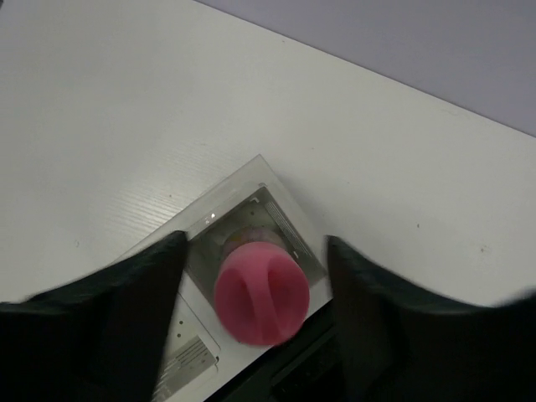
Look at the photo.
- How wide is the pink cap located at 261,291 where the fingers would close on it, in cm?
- Probably around 5.1 centimetres.
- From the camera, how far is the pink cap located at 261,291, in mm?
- Looks like 167 millimetres.
